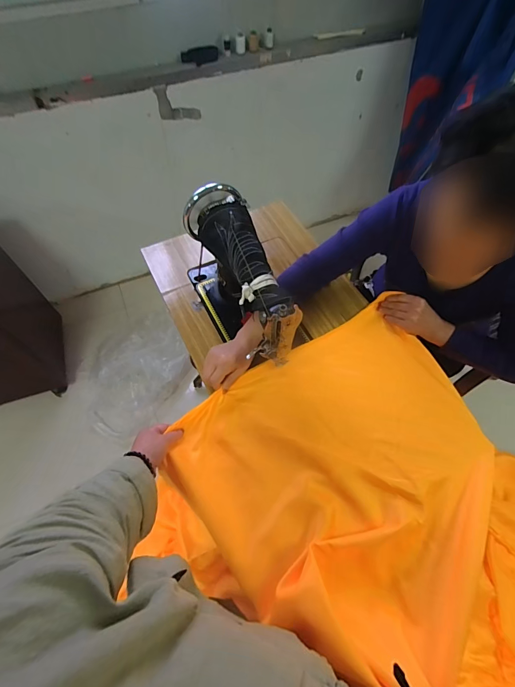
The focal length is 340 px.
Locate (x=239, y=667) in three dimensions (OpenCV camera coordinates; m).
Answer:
(-0.012, 0.207, 0.217)

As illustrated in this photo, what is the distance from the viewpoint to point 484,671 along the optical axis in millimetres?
972

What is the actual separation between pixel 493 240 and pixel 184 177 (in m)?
1.226

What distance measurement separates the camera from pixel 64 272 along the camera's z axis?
1.529 metres

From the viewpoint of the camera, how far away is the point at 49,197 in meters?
1.292

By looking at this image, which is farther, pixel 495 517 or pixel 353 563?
pixel 495 517

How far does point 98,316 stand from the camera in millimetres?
1615

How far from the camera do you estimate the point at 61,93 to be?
1.092m

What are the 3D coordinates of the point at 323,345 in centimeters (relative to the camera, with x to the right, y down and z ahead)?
(14.3, 0.4, 73.0)

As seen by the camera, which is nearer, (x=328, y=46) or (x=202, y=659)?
(x=202, y=659)

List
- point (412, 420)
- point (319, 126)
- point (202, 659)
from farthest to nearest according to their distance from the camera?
1. point (319, 126)
2. point (412, 420)
3. point (202, 659)

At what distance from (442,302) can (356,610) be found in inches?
23.63

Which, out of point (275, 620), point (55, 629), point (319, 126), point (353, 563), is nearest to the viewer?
point (55, 629)

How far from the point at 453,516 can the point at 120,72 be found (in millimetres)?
1513

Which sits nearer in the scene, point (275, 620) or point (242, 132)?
point (275, 620)

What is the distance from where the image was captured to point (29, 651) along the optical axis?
174 millimetres

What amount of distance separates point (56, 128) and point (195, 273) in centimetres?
83.9

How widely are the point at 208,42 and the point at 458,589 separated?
1.611 m

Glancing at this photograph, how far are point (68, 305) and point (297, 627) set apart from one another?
5.181ft

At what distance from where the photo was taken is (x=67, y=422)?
1.383 m

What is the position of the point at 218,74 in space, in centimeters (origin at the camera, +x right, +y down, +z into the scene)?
(-14.1, -97.1, 122.6)

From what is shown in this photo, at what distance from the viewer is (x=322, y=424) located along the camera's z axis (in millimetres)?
640

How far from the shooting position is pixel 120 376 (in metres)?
1.407
